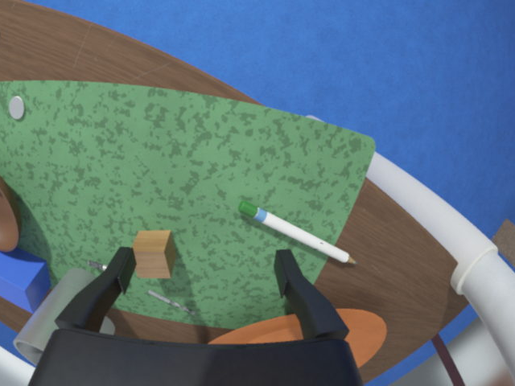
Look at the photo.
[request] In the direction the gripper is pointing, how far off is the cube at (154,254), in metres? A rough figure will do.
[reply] 0.03 m
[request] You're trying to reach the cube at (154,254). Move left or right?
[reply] left
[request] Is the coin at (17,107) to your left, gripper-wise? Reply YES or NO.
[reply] YES
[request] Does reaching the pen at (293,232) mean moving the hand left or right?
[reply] right
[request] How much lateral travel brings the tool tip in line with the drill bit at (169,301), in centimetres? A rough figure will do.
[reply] left: 4 cm
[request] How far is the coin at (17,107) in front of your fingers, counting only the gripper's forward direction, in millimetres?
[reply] 52 mm
